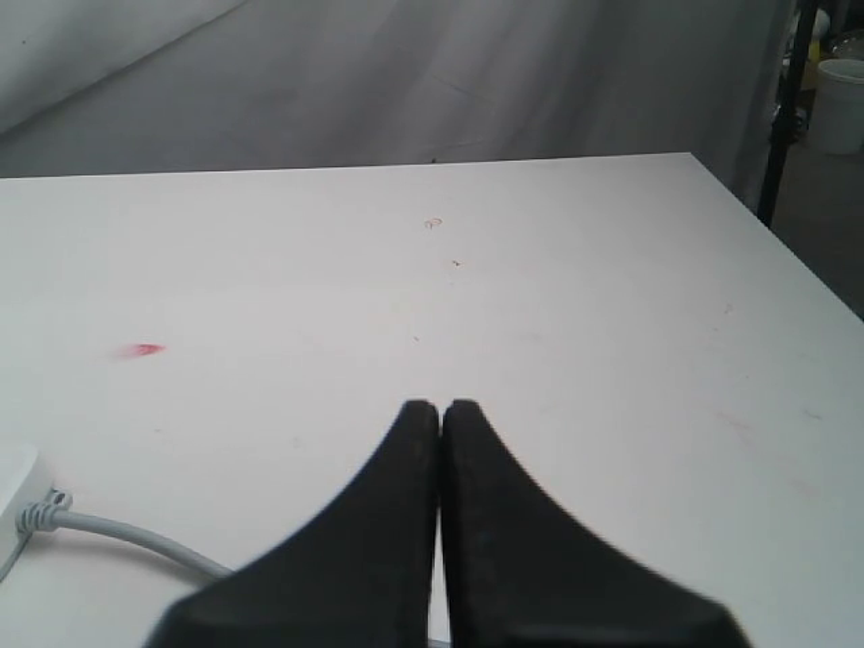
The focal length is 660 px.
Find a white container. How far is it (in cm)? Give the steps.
Position in the image: (834, 134)
Endpoints: (835, 60), (835, 153)
Span in the image = 153 - 60 = 93 px
Actual span: about 37.5 cm
Distance = focal length * actual span / span in the image = 660 * 37.5 / 93 = 266.1 cm
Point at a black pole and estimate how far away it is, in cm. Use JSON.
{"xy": [785, 122], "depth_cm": 91.5}
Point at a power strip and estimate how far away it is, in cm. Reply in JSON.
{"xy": [24, 478], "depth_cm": 30.1}
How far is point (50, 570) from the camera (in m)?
0.295
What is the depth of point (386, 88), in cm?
92.6
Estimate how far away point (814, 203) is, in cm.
222.4
